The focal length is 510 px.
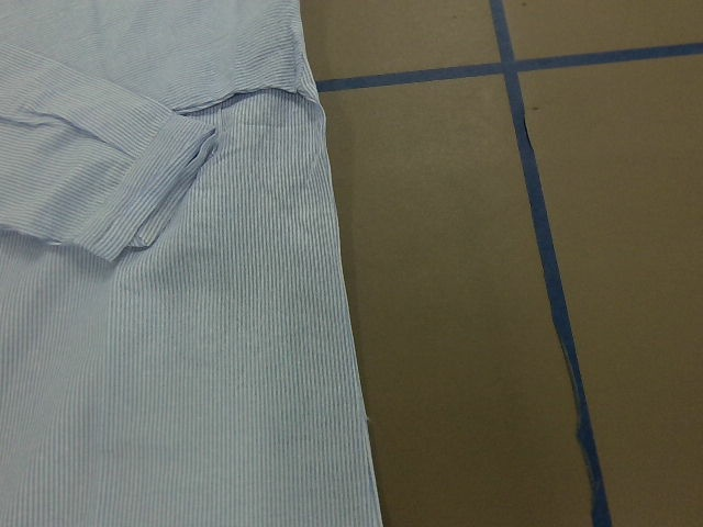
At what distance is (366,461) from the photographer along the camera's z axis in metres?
0.288

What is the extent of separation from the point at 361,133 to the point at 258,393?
0.190 m

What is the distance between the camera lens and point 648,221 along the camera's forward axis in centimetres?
32.5

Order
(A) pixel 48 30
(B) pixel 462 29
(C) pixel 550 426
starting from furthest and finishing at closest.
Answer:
1. (A) pixel 48 30
2. (B) pixel 462 29
3. (C) pixel 550 426

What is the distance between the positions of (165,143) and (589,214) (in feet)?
0.960

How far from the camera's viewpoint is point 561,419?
0.951 ft

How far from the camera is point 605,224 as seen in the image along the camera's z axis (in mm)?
326

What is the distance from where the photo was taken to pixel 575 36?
37.6cm

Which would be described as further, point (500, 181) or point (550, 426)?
point (500, 181)

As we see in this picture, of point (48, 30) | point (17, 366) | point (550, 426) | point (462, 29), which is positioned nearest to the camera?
point (550, 426)

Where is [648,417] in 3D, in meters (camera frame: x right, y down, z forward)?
(0.167, 0.088, 0.287)

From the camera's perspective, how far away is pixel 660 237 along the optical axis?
0.321 meters

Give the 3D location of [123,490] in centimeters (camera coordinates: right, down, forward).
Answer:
(-13.2, 13.1, 29.1)

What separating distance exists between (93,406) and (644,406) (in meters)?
0.321

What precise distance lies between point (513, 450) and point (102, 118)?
0.350 m

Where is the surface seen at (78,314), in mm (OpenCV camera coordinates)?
(-175, 34, 324)

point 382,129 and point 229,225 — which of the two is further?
point 382,129

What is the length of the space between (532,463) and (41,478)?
11.01 inches

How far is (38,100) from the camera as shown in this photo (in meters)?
0.378

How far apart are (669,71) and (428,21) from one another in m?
0.177

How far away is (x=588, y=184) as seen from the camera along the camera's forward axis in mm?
336

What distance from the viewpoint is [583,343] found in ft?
0.994
